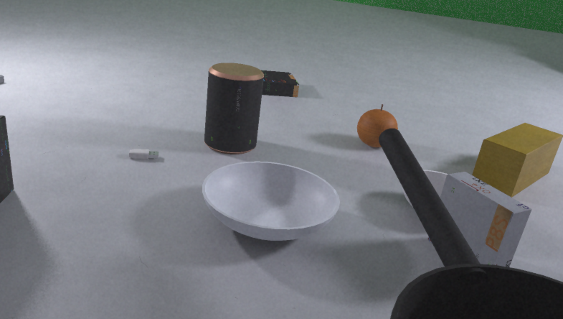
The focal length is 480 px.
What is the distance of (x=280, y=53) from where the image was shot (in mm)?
1290

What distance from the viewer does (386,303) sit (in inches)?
16.10

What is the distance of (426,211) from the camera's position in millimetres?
356

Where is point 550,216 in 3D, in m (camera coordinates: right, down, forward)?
(0.338, 0.072, 0.599)

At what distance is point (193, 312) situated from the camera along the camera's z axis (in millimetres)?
371

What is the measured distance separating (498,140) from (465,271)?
0.390m

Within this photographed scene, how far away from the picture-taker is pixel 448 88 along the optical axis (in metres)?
1.167

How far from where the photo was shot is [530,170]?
64.8 centimetres

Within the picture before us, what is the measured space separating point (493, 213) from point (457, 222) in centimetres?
4.4

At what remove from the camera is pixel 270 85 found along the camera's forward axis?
2.998 ft

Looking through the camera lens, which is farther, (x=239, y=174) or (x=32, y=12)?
(x=32, y=12)

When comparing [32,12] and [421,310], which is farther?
[32,12]

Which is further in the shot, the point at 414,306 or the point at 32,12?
the point at 32,12

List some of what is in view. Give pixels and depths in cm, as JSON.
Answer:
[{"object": "plug", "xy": [143, 154], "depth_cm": 59.8}, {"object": "bowl", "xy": [270, 200], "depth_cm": 53.9}, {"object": "box", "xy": [280, 84], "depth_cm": 91.6}, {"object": "can", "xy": [233, 108], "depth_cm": 61.8}]

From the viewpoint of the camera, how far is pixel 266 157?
65.4cm

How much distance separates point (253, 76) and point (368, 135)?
0.681 feet

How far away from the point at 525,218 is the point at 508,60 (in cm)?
140.5

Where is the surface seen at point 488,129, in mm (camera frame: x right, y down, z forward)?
(391, -56, 898)
